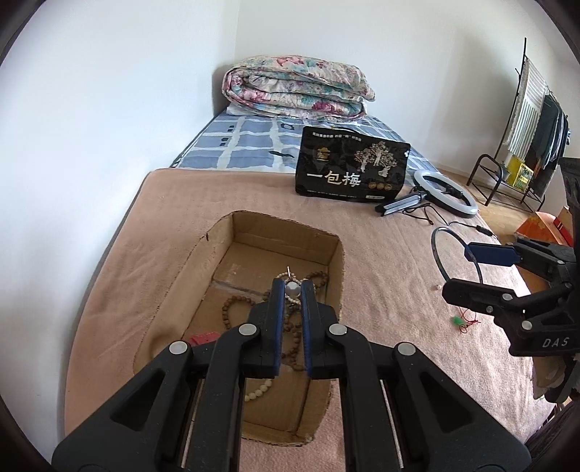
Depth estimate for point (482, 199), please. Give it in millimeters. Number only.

1437

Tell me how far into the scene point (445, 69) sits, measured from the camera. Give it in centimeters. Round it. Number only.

111

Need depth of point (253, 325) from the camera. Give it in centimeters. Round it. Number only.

8

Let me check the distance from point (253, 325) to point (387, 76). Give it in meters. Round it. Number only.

1.76

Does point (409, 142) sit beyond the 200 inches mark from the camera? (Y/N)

N.

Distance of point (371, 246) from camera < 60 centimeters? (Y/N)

Y.

